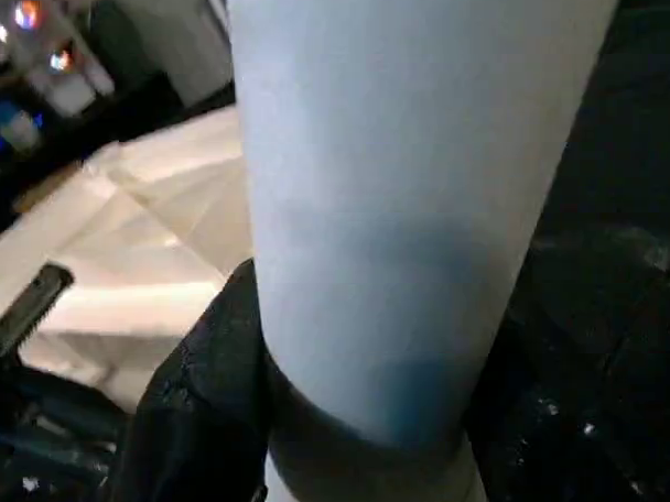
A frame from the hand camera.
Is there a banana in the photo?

No, there is no banana in view.

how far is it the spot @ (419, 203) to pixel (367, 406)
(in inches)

They're about 1.3 in apart.

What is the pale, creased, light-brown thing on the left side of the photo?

It looks like a crumpled sheet or bag of paper-like material.

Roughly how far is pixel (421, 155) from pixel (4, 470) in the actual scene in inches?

Approximately 10.8 in.

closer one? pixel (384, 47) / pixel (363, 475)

That would be pixel (384, 47).

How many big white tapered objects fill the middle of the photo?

Just one

